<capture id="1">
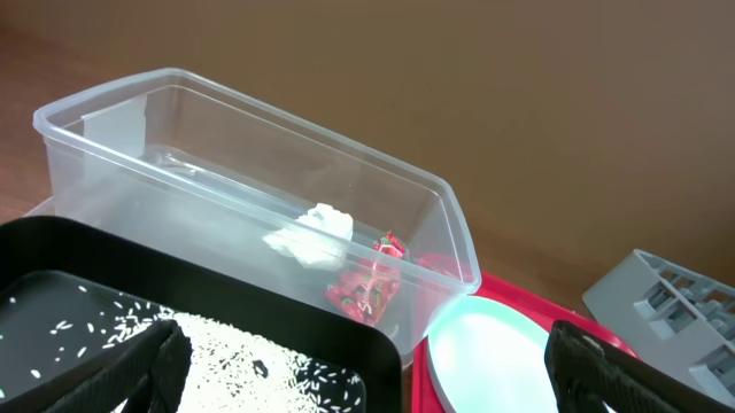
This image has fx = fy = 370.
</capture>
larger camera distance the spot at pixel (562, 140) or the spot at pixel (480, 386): the spot at pixel (562, 140)
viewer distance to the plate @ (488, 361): 35 cm
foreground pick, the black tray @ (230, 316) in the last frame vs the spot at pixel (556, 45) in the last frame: the black tray @ (230, 316) in the last frame
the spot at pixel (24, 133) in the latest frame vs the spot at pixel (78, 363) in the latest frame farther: the spot at pixel (24, 133) in the latest frame
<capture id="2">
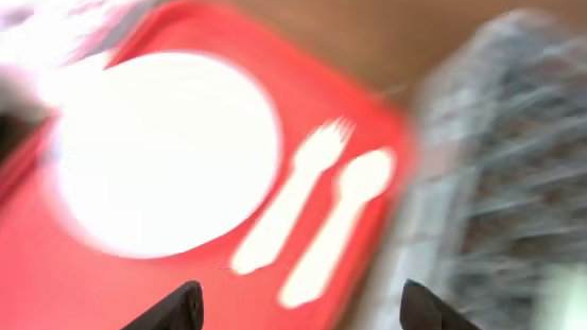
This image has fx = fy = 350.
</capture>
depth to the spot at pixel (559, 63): 30 cm
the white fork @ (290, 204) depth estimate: 32 cm
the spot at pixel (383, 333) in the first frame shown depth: 27 cm
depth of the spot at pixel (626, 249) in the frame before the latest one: 67 cm
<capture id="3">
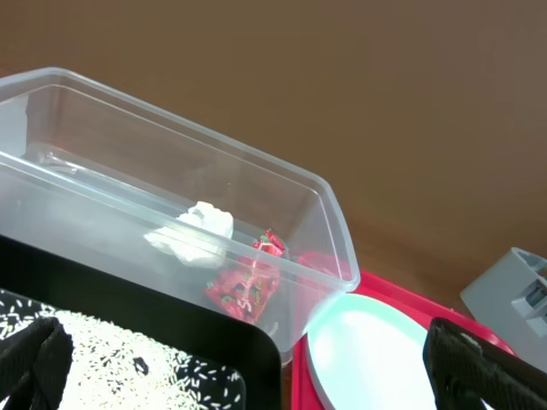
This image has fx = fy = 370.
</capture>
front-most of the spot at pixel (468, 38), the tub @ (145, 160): the tub @ (145, 160)
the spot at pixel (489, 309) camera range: 52 cm
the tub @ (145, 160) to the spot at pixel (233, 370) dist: 24 cm
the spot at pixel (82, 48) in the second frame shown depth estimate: 34 cm
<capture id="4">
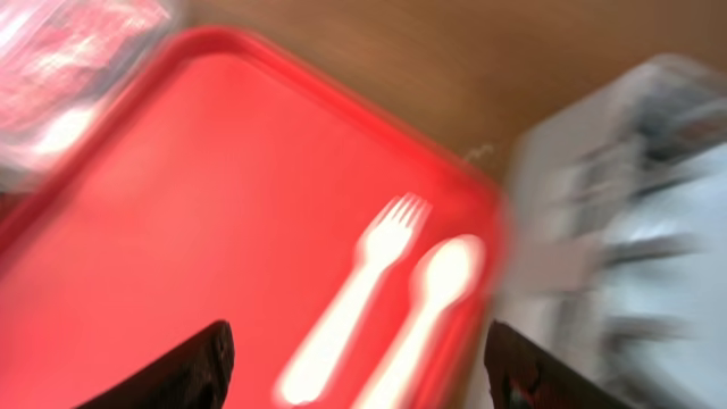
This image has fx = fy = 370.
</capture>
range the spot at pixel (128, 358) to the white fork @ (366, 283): 16 cm
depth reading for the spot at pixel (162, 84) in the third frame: 55 cm
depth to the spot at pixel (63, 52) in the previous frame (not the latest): 52 cm
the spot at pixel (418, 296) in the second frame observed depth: 8 cm
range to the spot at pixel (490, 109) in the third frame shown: 58 cm
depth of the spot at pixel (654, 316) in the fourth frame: 25 cm
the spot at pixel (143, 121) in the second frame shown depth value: 33 cm
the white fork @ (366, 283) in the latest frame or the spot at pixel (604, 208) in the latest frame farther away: the white fork @ (366, 283) in the latest frame
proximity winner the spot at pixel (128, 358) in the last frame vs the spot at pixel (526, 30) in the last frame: the spot at pixel (128, 358) in the last frame
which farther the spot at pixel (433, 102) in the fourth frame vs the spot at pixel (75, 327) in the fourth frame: the spot at pixel (433, 102) in the fourth frame
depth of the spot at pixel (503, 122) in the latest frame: 35 cm
